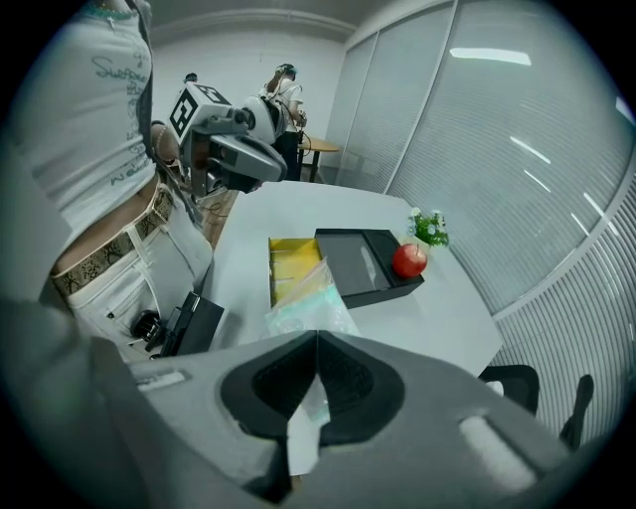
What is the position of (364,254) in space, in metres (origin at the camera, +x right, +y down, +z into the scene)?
(0.116, -0.004, 0.382)

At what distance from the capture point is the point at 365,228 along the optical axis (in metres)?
0.576

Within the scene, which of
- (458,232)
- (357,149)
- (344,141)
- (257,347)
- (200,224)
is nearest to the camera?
(257,347)

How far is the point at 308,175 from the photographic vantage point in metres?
2.585

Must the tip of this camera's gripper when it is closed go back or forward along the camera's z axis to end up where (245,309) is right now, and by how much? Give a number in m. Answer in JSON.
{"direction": "forward", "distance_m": 0.181}

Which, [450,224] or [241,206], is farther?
[450,224]

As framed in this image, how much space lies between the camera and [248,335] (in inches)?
10.07

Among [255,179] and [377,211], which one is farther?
[377,211]

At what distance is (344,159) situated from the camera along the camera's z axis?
186.3 cm

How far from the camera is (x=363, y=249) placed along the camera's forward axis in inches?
15.50

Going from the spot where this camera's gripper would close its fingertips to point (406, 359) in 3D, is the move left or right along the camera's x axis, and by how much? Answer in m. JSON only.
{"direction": "right", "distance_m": 0.048}

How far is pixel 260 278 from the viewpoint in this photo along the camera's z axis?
0.342m

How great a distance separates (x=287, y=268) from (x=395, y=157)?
4.064 ft

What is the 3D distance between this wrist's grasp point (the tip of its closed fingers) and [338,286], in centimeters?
19.9

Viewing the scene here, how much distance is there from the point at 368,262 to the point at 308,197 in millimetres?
427

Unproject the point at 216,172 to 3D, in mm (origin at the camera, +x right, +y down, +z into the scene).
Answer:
(-155, -124, 181)

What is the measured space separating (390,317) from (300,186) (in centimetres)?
67.0

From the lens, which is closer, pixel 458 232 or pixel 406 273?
pixel 406 273

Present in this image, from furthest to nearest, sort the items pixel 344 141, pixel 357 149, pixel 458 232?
pixel 344 141 > pixel 357 149 > pixel 458 232

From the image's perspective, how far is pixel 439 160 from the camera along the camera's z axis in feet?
2.155

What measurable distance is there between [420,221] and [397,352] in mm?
523

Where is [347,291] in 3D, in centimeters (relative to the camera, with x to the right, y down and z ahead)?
(5.6, 7.4, 29.7)

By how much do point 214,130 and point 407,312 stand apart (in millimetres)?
541

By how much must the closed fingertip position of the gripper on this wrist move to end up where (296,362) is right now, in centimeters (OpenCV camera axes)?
(-0.6, 0.7, -3.3)

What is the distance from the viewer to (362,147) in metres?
1.425

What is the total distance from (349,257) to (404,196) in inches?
36.58

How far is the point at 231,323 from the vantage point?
261mm
